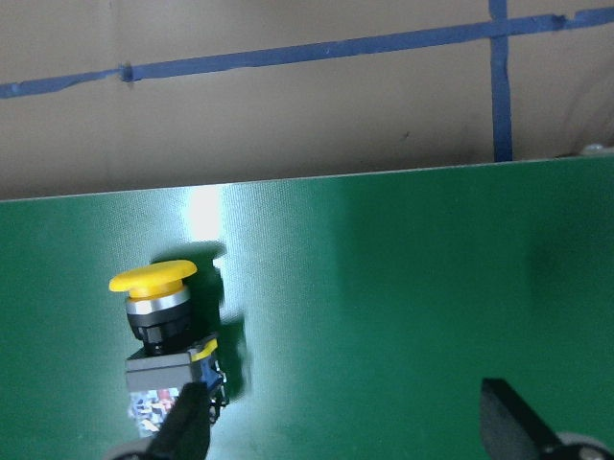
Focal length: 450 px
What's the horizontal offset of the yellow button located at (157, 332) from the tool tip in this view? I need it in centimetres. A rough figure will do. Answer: Left 8 centimetres.
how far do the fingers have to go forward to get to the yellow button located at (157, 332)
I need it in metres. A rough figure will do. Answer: 0.05 metres.
